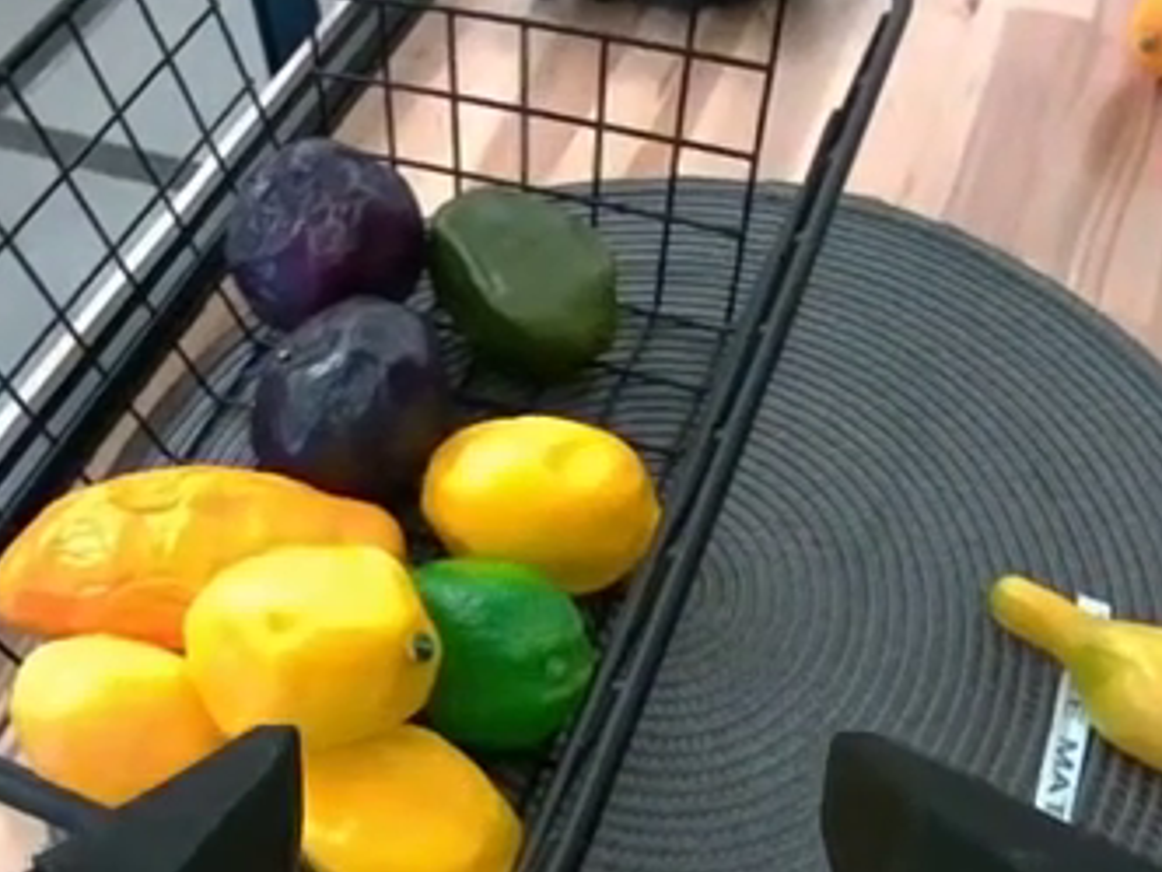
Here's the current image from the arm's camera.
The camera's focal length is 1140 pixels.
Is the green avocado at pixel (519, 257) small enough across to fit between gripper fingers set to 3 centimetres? No
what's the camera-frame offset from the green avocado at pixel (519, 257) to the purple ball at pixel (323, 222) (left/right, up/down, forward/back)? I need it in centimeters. left: 6.3, up: 0.6, back: 1.7
